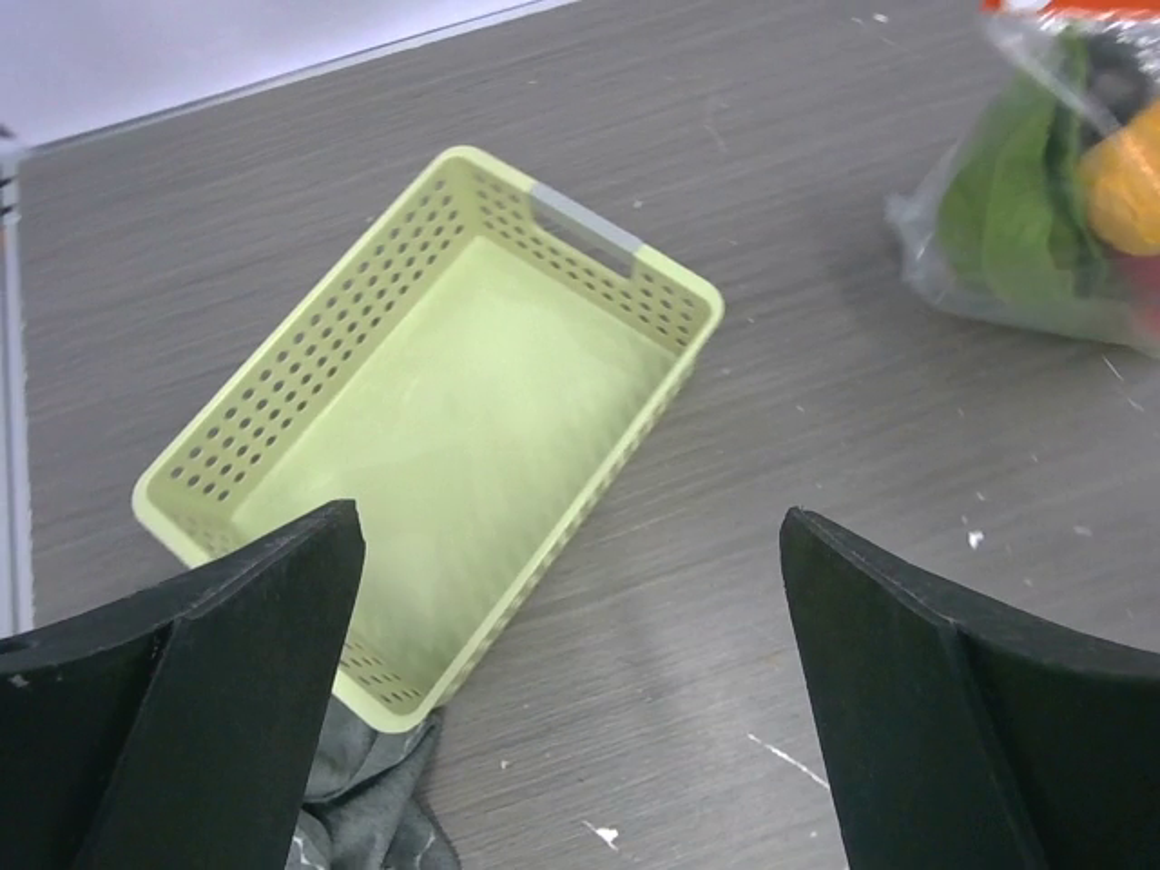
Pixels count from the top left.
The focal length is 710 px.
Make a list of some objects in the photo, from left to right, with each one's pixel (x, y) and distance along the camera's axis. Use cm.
gray cloth: [361, 809]; 37.1 cm
light green plastic basket: [481, 367]; 48.7 cm
clear plastic produce bag: [1046, 214]; 33.8 cm

